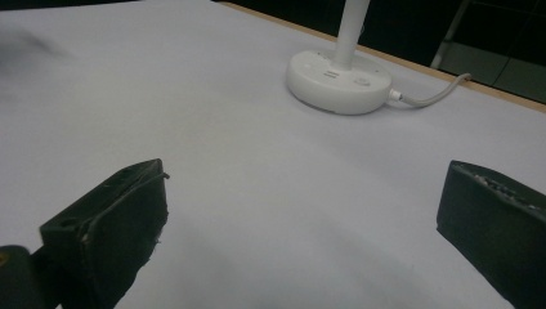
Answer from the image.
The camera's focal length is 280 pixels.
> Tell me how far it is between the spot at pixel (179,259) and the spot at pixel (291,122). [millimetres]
About 162 mm apart.
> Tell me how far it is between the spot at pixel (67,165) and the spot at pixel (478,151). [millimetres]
About 352 mm apart.
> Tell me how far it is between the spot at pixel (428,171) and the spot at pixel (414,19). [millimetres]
About 1886 mm apart.
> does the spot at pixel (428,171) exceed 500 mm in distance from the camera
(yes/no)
no
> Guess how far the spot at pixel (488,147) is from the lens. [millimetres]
The spot at pixel (488,147) sits about 274 mm away.
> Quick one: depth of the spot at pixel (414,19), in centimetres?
Maybe 173.7 cm.
